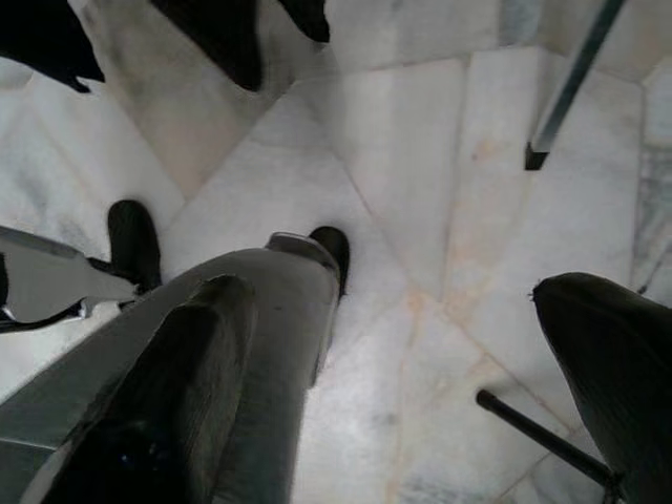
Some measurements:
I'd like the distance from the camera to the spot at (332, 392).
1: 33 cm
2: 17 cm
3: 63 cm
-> 3
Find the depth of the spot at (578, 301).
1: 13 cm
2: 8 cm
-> 2
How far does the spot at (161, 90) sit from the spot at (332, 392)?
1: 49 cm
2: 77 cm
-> 1
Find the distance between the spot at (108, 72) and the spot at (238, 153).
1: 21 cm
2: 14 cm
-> 1
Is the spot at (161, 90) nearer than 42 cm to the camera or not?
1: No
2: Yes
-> 1
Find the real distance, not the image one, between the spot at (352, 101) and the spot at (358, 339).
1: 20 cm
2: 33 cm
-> 2
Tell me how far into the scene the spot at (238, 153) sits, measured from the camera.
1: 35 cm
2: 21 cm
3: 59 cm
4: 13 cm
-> 3
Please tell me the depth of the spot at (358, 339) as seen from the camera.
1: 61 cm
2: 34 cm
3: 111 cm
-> 1
